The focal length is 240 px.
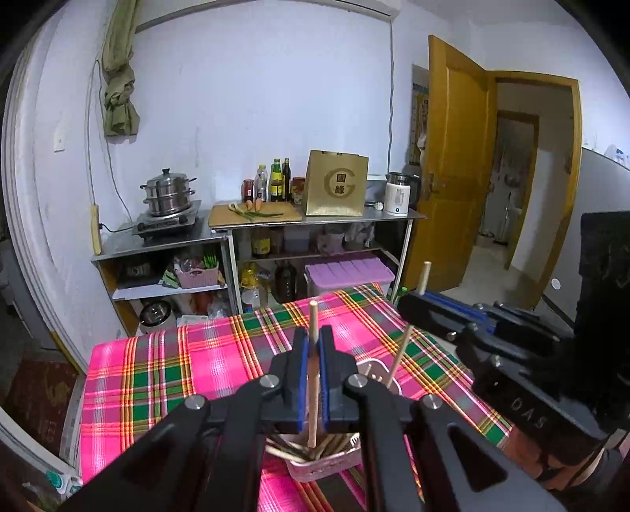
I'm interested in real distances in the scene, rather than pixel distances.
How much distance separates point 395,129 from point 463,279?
62.17 inches

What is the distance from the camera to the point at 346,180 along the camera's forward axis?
1088mm

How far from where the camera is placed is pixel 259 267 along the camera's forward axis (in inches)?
62.40

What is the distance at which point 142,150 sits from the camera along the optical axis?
3.450 feet

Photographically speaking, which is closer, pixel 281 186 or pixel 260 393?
pixel 260 393

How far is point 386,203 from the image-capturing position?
1.284 metres

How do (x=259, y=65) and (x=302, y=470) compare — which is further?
(x=259, y=65)

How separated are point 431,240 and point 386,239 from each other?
12.96 inches

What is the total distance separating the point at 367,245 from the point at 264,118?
3.549 ft

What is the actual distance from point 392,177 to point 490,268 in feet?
7.011

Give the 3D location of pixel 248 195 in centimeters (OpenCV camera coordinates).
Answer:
(-38.2, -45.7, 138.8)

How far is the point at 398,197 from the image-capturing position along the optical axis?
121.8 cm

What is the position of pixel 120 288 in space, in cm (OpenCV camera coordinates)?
(-105.4, 9.7, 102.5)

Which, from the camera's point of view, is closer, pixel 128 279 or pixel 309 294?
pixel 128 279

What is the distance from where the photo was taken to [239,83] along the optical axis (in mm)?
1053

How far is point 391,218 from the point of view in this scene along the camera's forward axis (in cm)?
124.2

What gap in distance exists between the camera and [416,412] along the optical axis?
0.063 m
